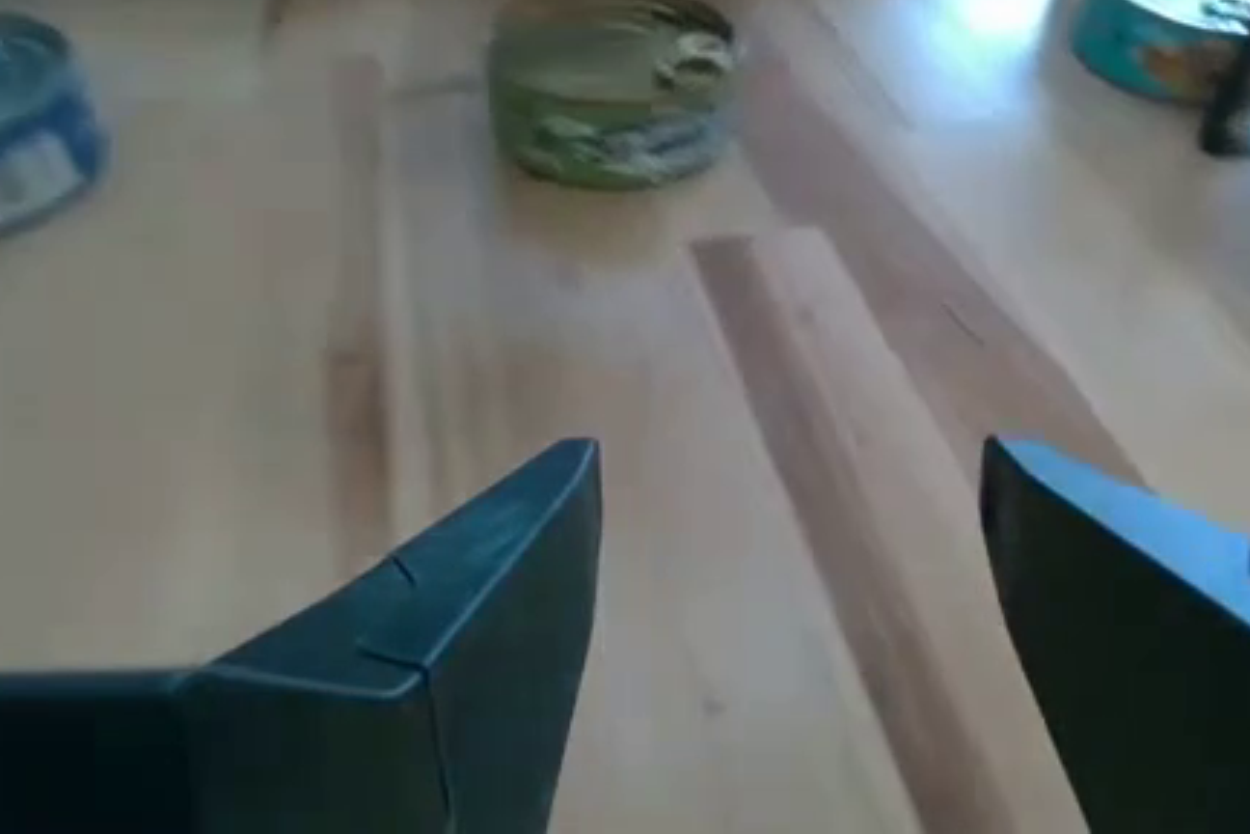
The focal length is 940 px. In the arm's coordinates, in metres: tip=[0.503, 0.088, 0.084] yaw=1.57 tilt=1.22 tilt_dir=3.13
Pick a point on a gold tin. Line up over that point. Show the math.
Gold tin: at (614, 82)
Going straight down, the gripper lands at: (752, 799)
Error right in the picture ≈ -0.040 m
Error up in the picture ≈ 0.203 m
Picture right, in the arm's axes = (cos(yaw), sin(yaw)) = (cos(1.57), sin(1.57)) = (0.001, 1.000)
Picture up, in the arm's axes = (-sin(yaw), cos(yaw)) = (-1.000, 0.001)
Move = error right × picture right + error up × picture up = -0.040 × (0.001, 1.000) + 0.203 × (-1.000, 0.001) = (-0.203, -0.040) m
Target = tip + move = (0.503, 0.088) + (-0.203, -0.040) = (0.300, 0.048) m
Length of the move = √((-0.203)² + (-0.040)²) = 0.207 m
Lined up before the move (within 0.02 m)? 0.207 ≥ 0.02, so no
